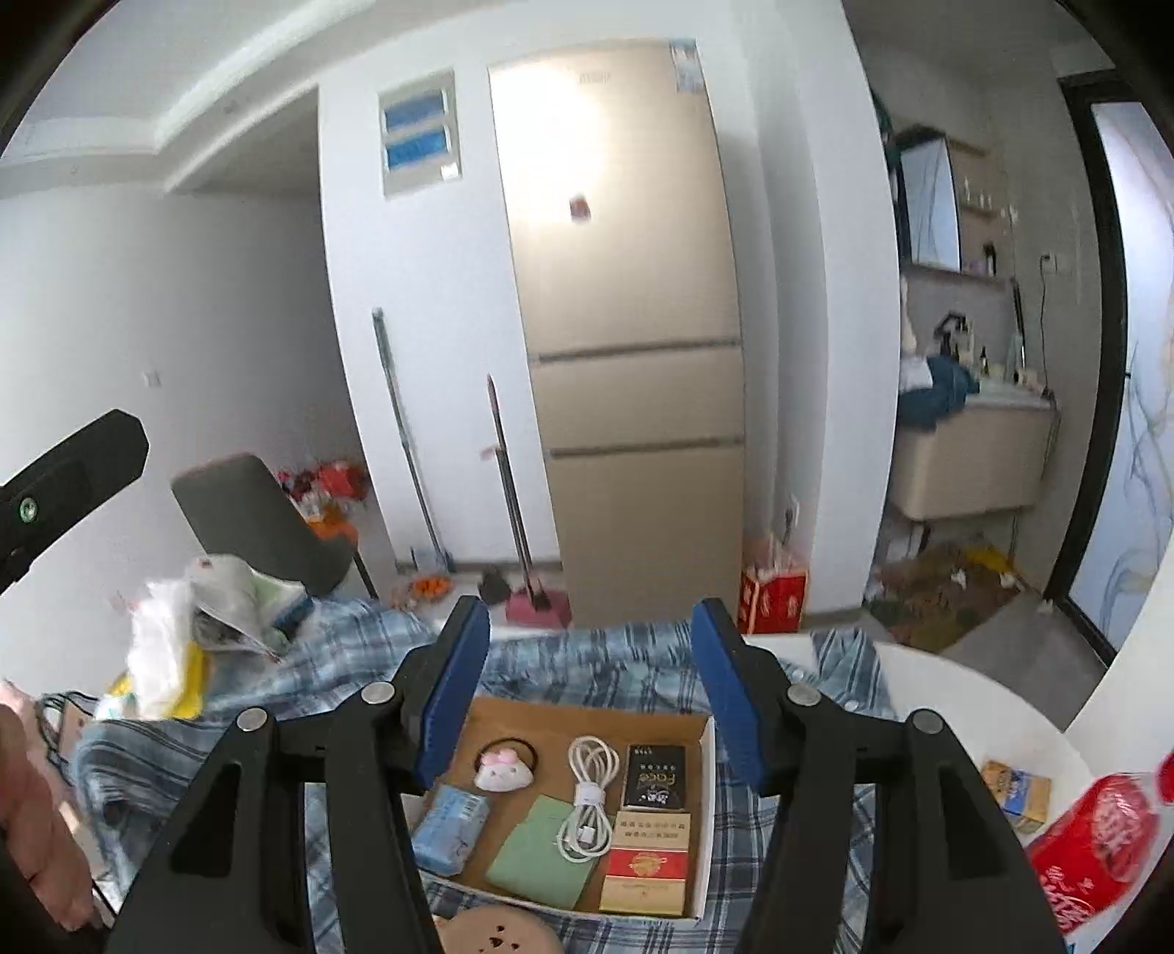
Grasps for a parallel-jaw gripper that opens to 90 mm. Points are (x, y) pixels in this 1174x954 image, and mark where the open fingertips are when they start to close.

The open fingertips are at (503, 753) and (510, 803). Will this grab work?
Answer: Yes

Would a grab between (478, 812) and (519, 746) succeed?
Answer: No

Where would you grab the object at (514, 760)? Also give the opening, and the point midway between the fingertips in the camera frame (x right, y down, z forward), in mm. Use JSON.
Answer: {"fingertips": [[493, 745], [507, 815]], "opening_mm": 77, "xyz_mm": [-74, 247, 325]}

